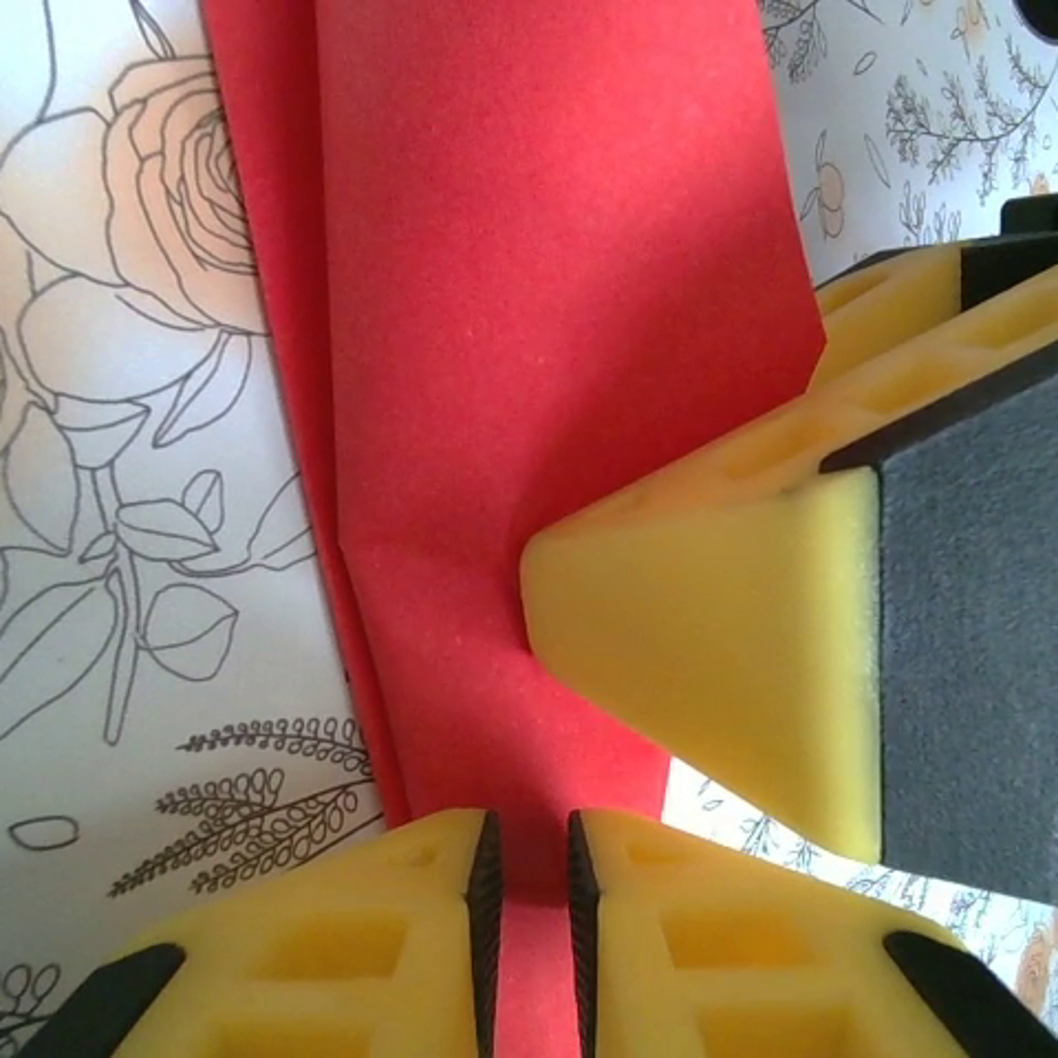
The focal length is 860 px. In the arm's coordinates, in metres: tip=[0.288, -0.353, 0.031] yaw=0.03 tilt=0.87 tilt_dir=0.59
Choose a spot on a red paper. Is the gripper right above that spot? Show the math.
Red paper: pixel (534, 331)
Where the gripper would land: (512, 835)
Offset right in the image ≈ -0.005 m (measured in the arm's xy plane; from this camera angle, the point appears right of the landing spot)
Offset up in the image ≈ 0.054 m
Image right, in the arm's axes = (cos(yaw), sin(yaw)) = (cos(0.03), sin(0.03)) = (1.000, 0.030)
Image up, in the arm's axes = (-sin(yaw), cos(yaw)) = (-0.030, 1.000)
Move = offset right × image right + offset up × image up = -0.005 × (1.000, 0.030) + 0.054 × (-0.030, 1.000) = (-0.007, 0.054) m
Target = tip + move = (0.288, -0.353) + (-0.007, 0.054) = (0.281, -0.299) m
Distance to move = √((-0.007)² + 0.054²) = 0.054 m
Lined up (within 0.02 m)? 0.054 ≥ 0.02, so no
